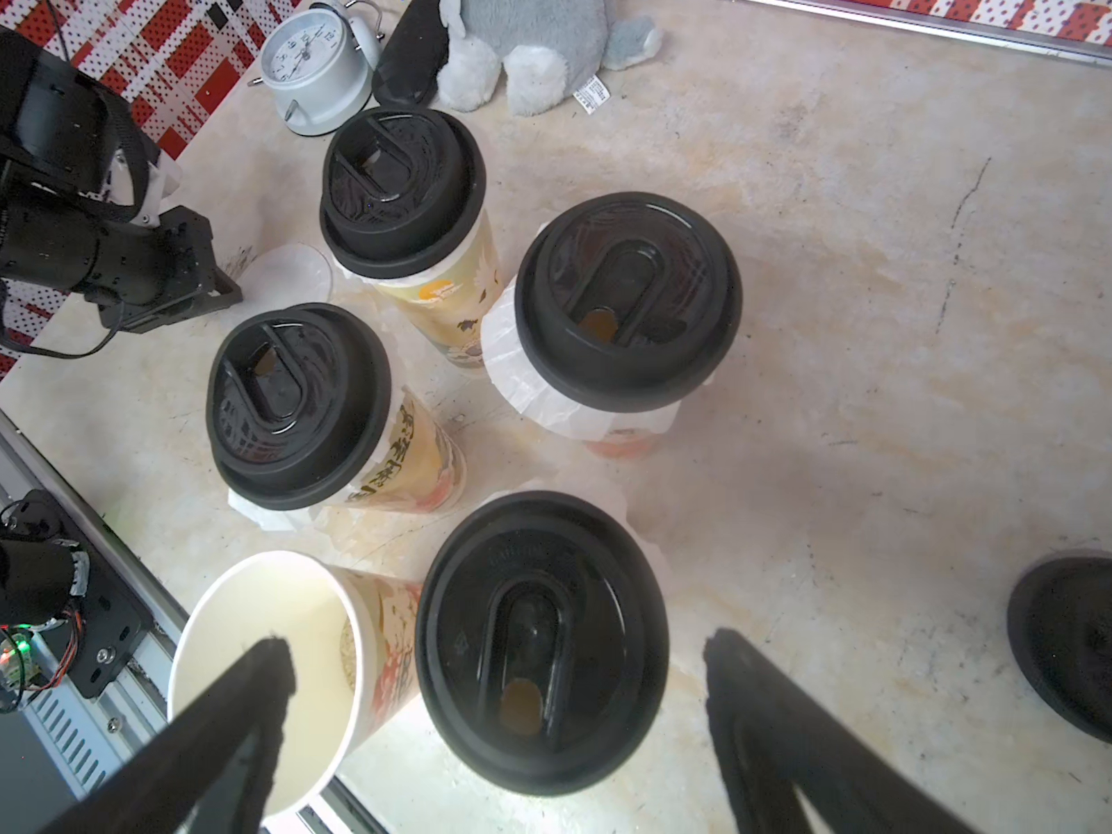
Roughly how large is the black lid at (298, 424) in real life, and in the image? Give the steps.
Physical size ≈ 8.4 cm
Edges: (298, 305), (298, 507)
Apparent size = 507 − 305 = 202 px
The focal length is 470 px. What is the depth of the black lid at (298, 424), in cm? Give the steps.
Depth = focal length × physical size / apparent size = 470 × 8.4 / 202 = 19.5 cm
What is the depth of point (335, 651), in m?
0.291
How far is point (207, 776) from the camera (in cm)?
7.2
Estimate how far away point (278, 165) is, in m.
0.527
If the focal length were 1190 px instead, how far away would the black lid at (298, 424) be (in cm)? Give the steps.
Depth = focal length × physical size / apparent size = 1190 × 8.4 / 202 = 49.5 cm
